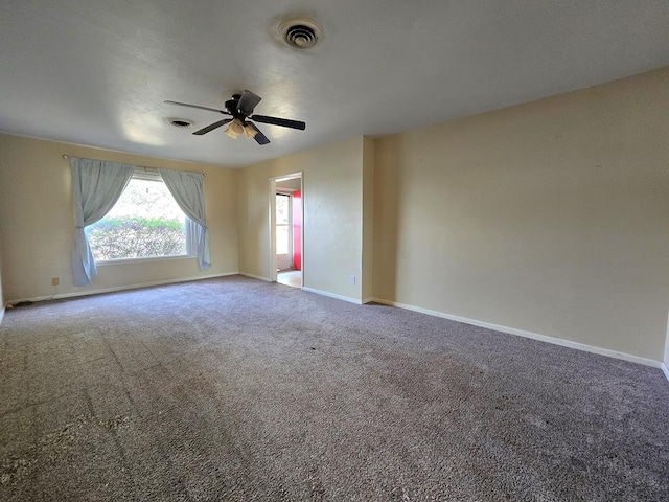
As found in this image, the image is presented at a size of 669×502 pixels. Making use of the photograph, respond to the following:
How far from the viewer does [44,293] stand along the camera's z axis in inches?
172

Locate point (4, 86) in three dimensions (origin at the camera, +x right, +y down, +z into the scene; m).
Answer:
(-2.95, -1.47, 2.56)

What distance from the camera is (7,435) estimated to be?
1.61m

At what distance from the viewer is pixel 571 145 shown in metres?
2.73

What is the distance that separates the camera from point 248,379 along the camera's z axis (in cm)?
223

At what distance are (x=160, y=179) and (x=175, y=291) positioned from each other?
2166mm

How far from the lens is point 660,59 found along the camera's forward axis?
2172mm

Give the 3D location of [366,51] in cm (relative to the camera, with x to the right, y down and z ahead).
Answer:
(23, -145, 209)

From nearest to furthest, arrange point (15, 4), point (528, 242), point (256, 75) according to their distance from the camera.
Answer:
point (15, 4), point (256, 75), point (528, 242)

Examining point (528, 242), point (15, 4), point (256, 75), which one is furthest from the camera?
point (528, 242)

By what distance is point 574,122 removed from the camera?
270 centimetres

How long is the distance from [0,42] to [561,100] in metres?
4.53

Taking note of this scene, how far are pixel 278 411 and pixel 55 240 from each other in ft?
15.9

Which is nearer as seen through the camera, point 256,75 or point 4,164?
point 256,75

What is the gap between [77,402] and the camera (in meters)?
1.93

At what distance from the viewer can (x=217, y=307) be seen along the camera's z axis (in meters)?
4.04

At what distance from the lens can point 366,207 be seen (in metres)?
4.19

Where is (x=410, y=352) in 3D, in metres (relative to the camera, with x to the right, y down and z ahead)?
(0.71, 0.96, 2.69)

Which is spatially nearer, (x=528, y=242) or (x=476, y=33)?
(x=476, y=33)

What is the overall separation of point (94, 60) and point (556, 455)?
398cm

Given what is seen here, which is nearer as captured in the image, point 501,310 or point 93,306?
point 501,310

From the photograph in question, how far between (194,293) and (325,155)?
3185mm

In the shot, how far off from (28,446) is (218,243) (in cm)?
505
